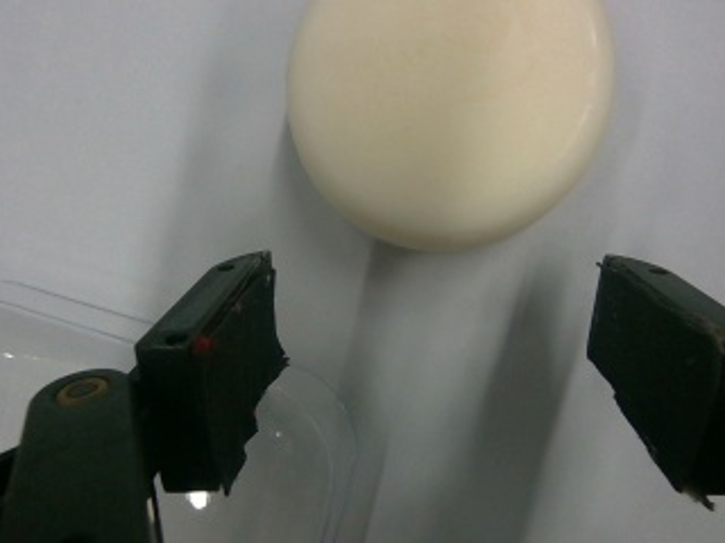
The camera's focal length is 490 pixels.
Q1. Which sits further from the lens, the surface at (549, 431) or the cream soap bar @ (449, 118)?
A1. surface at (549, 431)

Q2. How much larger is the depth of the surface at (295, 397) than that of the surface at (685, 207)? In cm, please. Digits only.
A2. 2.2

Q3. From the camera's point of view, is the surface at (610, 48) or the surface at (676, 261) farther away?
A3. surface at (676, 261)

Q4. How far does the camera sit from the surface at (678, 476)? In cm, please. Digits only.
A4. 6.9

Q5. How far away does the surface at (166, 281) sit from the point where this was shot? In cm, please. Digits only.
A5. 14.3

